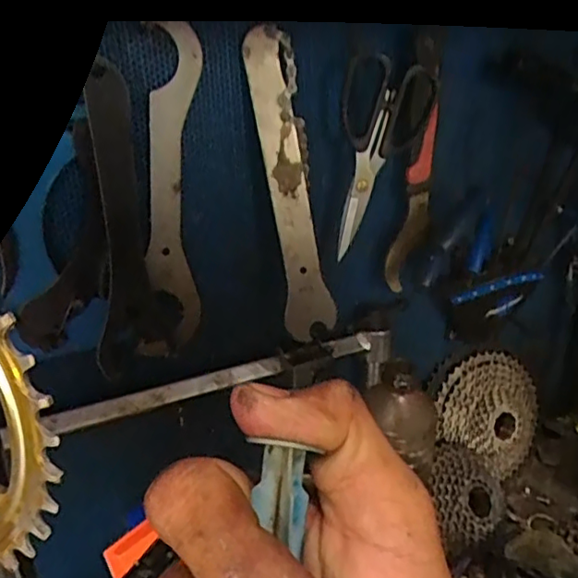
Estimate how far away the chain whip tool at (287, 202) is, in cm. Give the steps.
Edge pixels: (260, 23), (309, 340)
True size across the line of sight ≈ 27.5 cm
Size in pixels = √((309 - 260)² + (340 - 23)²) = 321 px
Focal length ≈ 600 px
Distance = focal length × true size / size in pixels = 600 × 27.5 / 321 = 51.4 cm
